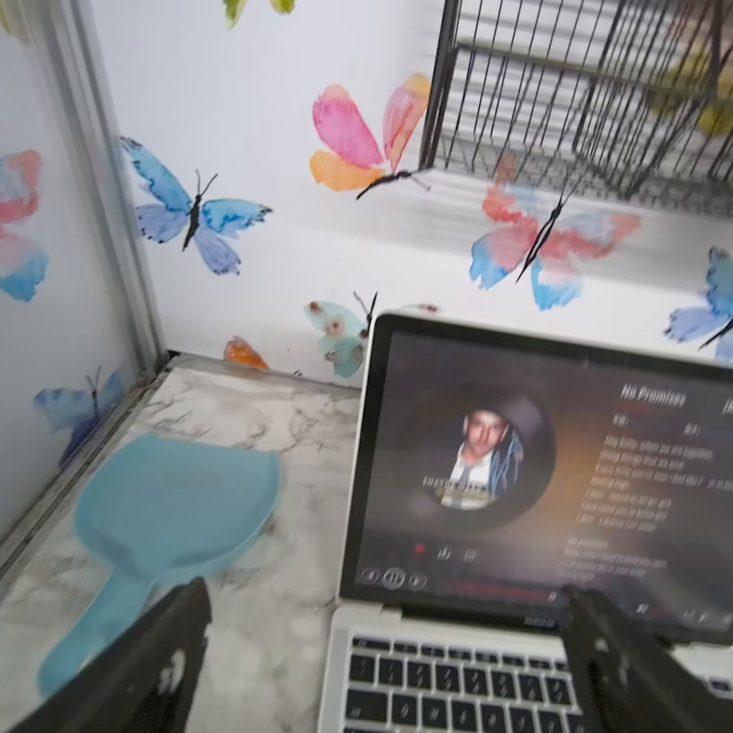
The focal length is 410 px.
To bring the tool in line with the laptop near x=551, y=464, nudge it right.
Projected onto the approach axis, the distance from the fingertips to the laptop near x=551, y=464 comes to 5.8 in.
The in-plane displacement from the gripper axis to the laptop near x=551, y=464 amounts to 4.2 in right and 3.1 in down.
